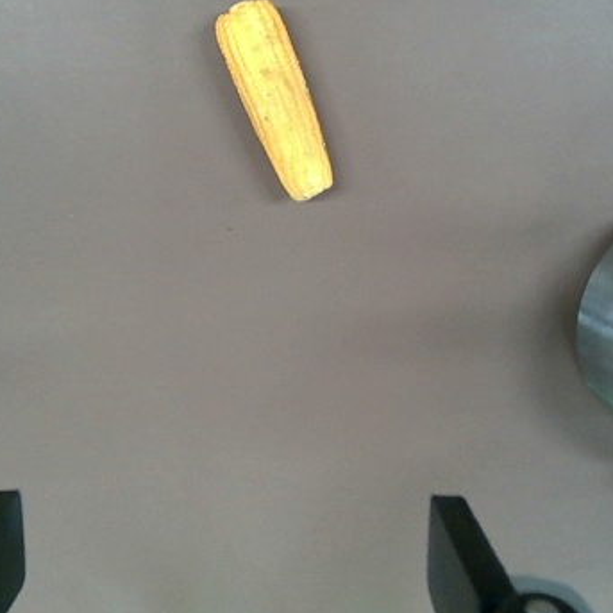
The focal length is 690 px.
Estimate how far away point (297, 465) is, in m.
0.640
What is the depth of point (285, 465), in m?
0.639
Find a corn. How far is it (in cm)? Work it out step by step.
Location: (256, 43)
Edge pixels: (239, 4), (316, 195)
Apparent size = sqrt((316 - 239)**2 + (195 - 4)**2) = 206 px
Actual size ~ 15.2 cm
Distance from the camera = focal length * actual size / apparent size = 690 * 15.2 / 206 = 50.9 cm
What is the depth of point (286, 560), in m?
0.664
